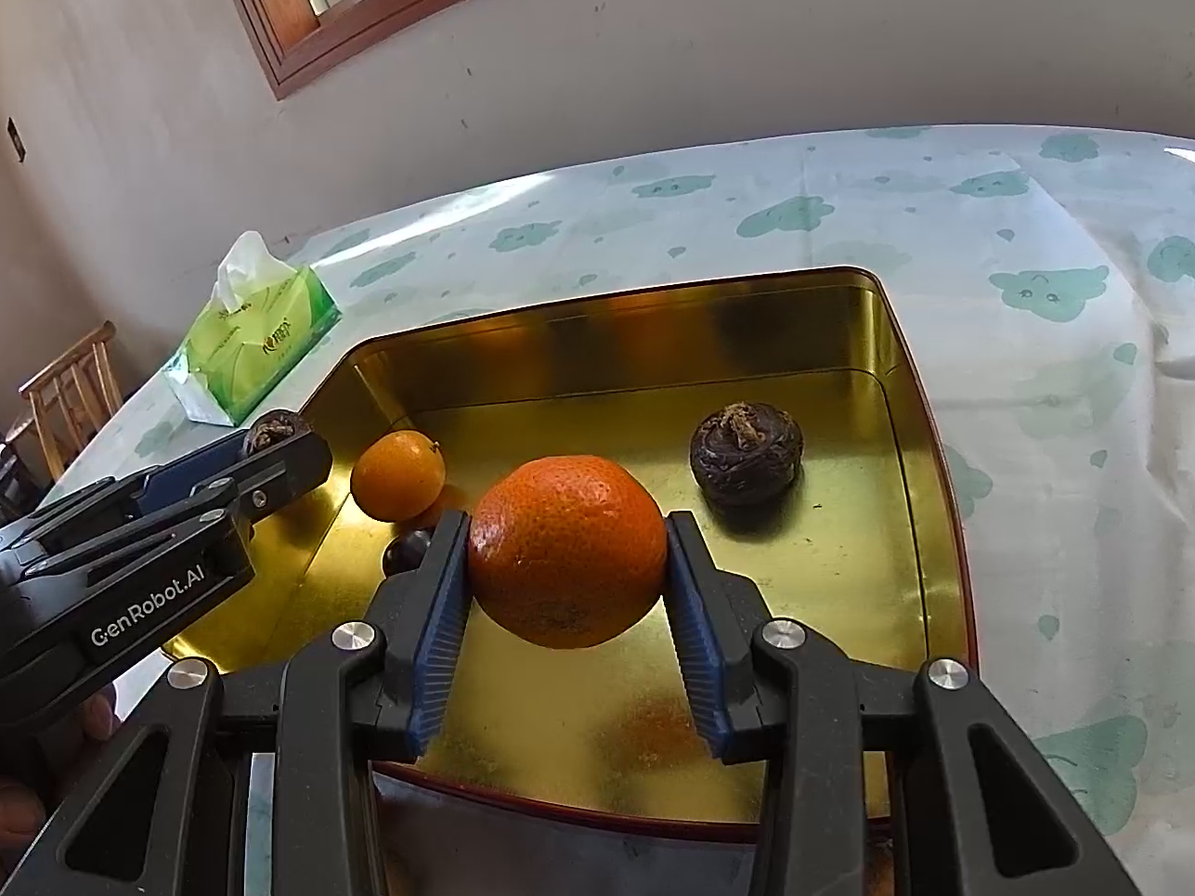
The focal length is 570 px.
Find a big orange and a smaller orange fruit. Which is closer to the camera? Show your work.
Big orange: pixel (567, 547), depth ≈ 9.8 cm
Smaller orange fruit: pixel (396, 480), depth ≈ 21.4 cm
Compare the depths: 9.8 < 21.4
Closer: big orange
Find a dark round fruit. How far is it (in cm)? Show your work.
Position in the image: (747, 447)
Edge pixels: (746, 402), (746, 506)
Span in pixels = 506 - 402 = 104 px
Real span ≈ 3.4 cm
Depth = focal length · real span / span in pixels = 570 · 3.4 / 104 = 18.6 cm
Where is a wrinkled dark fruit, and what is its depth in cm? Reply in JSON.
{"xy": [279, 425], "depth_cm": 18.4}
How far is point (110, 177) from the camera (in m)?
1.151
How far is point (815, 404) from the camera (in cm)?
20.5
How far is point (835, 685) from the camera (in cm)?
6.4
